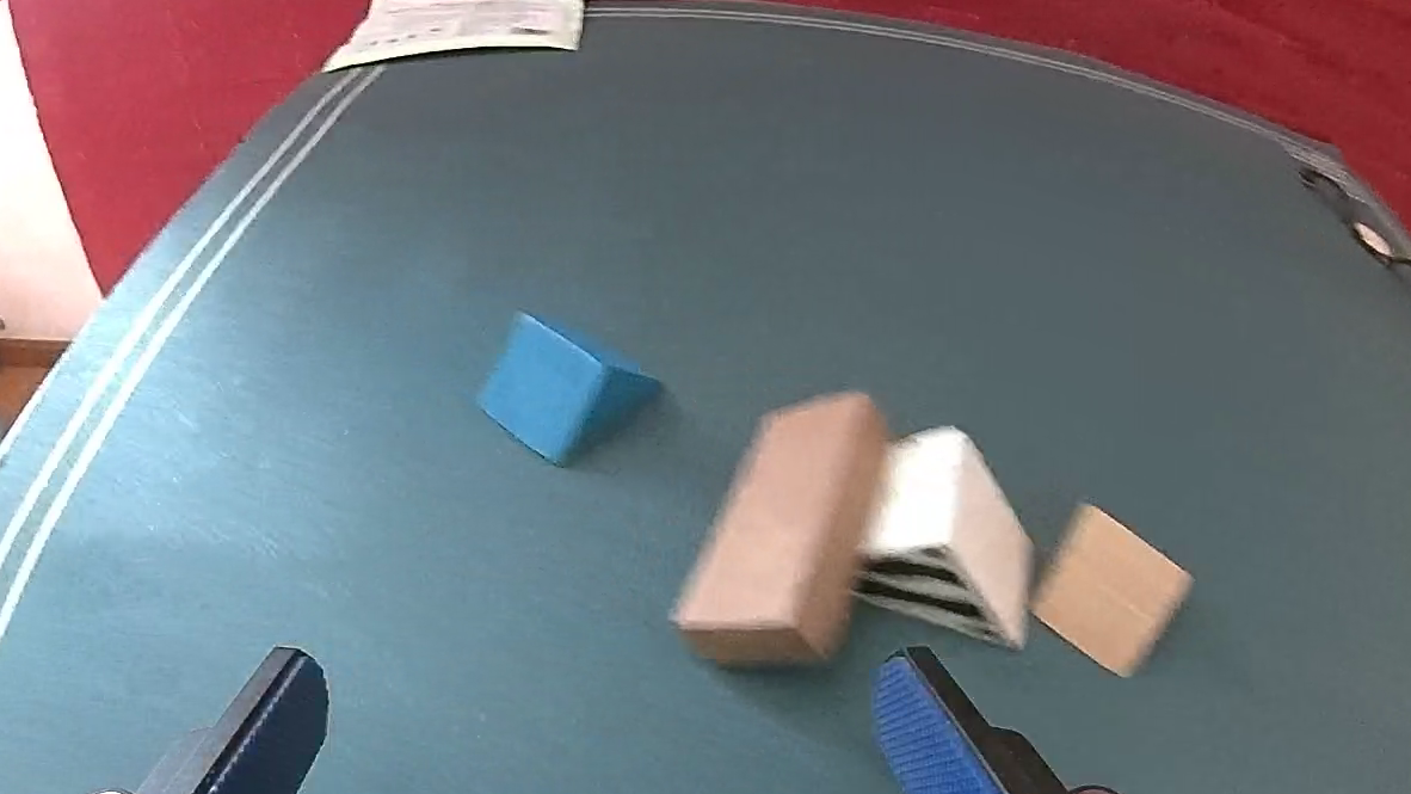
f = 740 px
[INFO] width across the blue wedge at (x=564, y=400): 3.7 centimetres
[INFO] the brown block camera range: 13.2 centimetres
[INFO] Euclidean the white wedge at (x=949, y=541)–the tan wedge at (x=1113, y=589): 5.0 centimetres
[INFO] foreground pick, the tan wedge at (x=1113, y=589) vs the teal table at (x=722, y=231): the tan wedge
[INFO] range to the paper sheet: 37.7 centimetres
